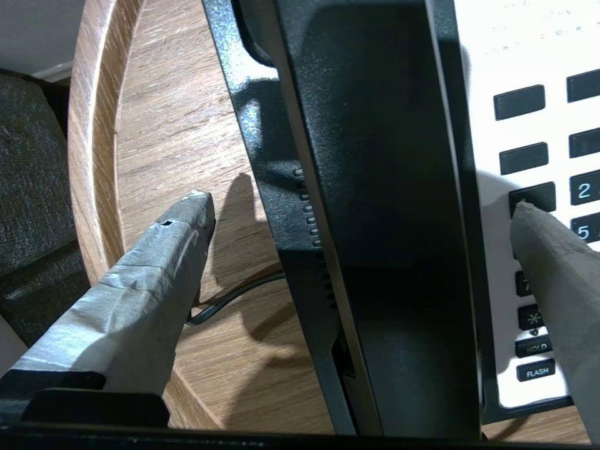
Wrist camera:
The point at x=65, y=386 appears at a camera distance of 3.0 inches.
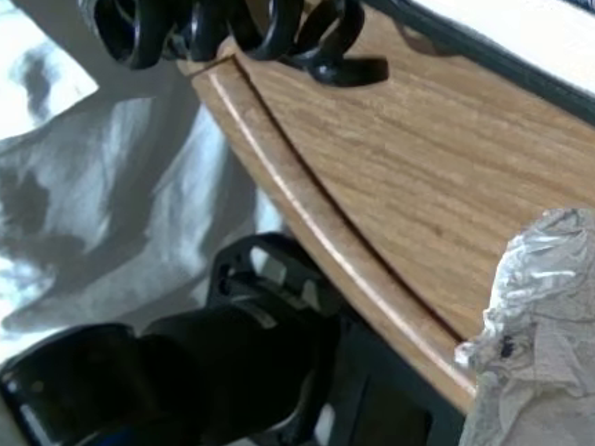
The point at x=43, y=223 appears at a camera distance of 27.0 inches.
